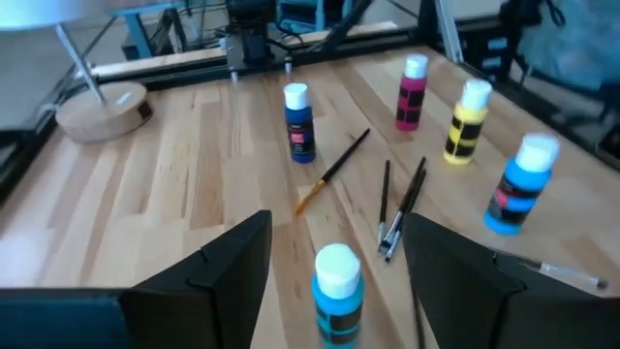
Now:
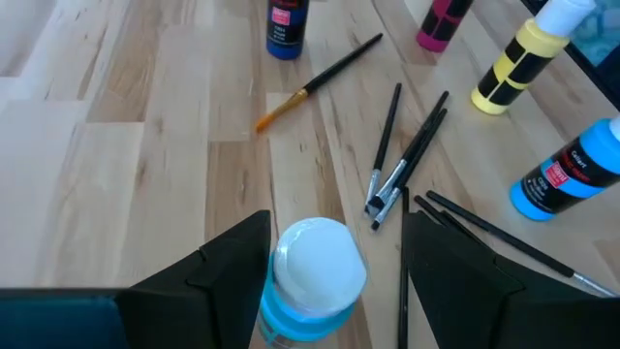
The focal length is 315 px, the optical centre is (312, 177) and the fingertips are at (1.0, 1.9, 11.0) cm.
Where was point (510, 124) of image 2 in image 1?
[476, 168]
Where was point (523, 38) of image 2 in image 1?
[458, 113]
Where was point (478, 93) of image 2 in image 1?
[446, 152]
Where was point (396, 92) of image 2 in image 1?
[387, 166]
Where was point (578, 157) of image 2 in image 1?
[507, 184]
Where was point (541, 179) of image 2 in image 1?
[495, 203]
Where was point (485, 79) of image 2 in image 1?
[448, 143]
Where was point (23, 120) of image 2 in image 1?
[154, 238]
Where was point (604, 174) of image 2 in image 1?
[526, 191]
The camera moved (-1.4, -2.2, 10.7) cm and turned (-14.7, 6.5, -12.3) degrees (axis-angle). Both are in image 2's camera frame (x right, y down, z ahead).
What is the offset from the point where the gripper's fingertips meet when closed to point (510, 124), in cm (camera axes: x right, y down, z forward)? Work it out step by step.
In image 1: (476, 168)
Lens distortion: small
Corrected for the turn = (476, 168) rotated by (14.7, -6.5, 12.3) degrees = (443, 119)
Parallax in x = 443 - 510 = -67 px
Pixels from centre = 443 - 312 = 131 px
Depth = (focal length × move right - pixels from centre × move ahead) / parallax = (315 × (-1.4) - 131 × 10.7) / (-67) = (-441 - 1401.7) / (-67) = -1842.7 / (-67) = 27.5 cm
Right of the camera ≈ 17.5 cm
Down from the camera ≈ -4.6 cm
From the fingertips = (right, down, depth) - fingertips = (17.5, -4.6, 27.5) - (1.0, 1.9, 11.0) = (16.5, -6.5, 16.5) cm
Between the fingers? no
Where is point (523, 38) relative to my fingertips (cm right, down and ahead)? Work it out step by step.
In image 1: (458, 113)
Lens distortion: small
Corrected for the turn = (458, 113) rotated by (14.7, -6.5, 12.3) degrees = (445, 59)
Parallax in x = 445 - 523 = -78 px
Pixels from centre = 445 - 312 = 133 px
Depth = (focal length × move right - pixels from centre × move ahead) / parallax = (315 × (-1.4) - 133 × 10.7) / (-78) = (-441 - 1423.1) / (-78) = -1864.1 / (-78) = 23.9 cm
Right of the camera ≈ 16.3 cm
Down from the camera ≈ -10.6 cm
From the fingertips = (right, down, depth) - fingertips = (16.3, -10.6, 23.9) - (1.0, 1.9, 11.0) = (15.3, -12.5, 12.9) cm
Between the fingers? no
